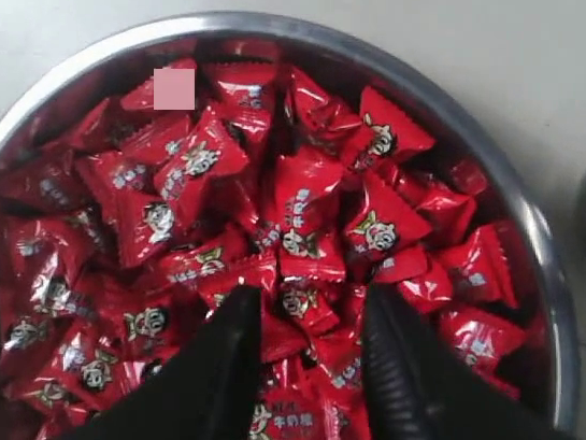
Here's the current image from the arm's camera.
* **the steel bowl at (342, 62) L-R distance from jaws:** right: 10 mm
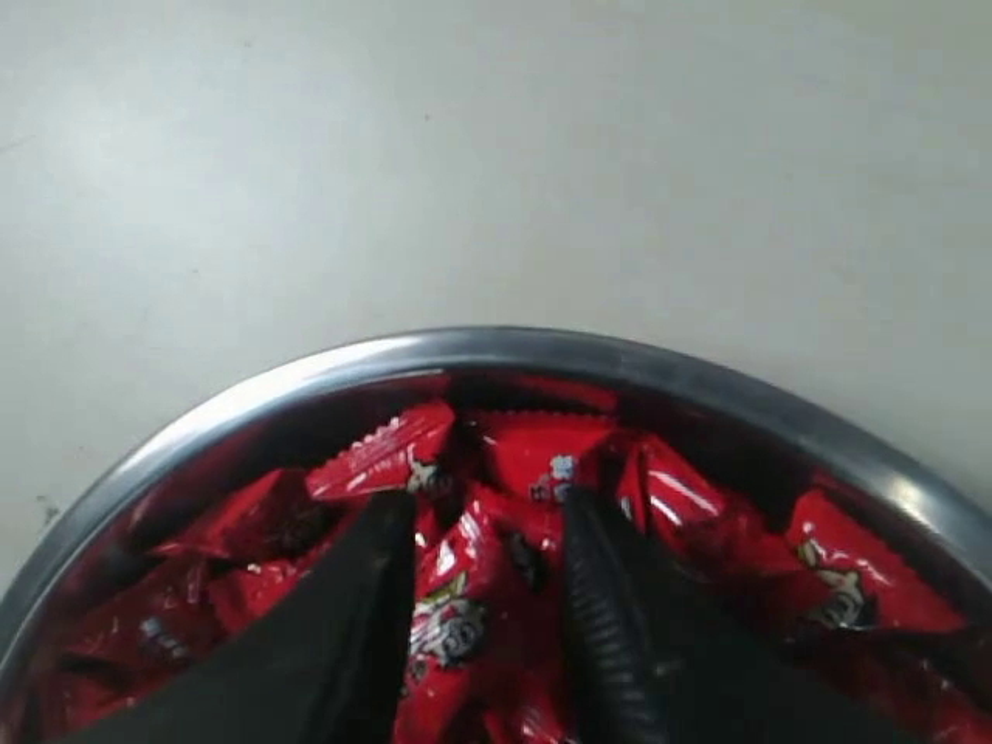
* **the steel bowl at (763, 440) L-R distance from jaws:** right: 44 mm
